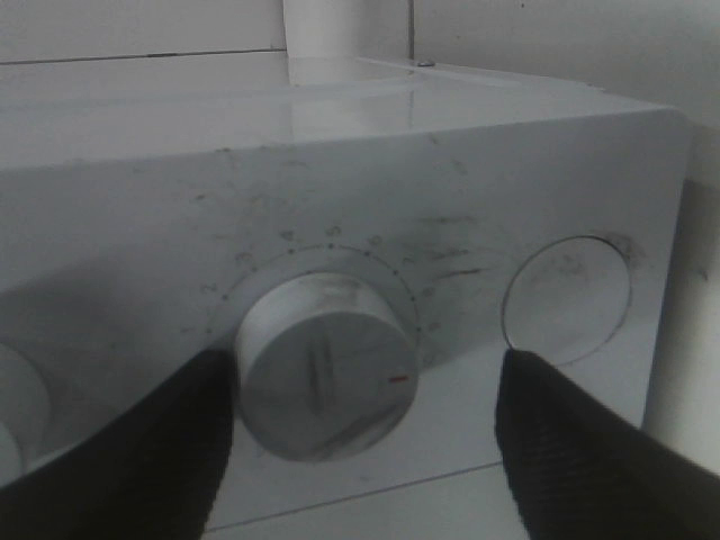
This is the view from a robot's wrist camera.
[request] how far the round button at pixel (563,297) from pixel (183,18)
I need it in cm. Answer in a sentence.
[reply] My estimate is 79.2 cm.
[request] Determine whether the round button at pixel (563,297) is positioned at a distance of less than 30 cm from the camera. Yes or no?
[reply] Yes
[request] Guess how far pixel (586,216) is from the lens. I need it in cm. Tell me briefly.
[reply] Maybe 13.2 cm.
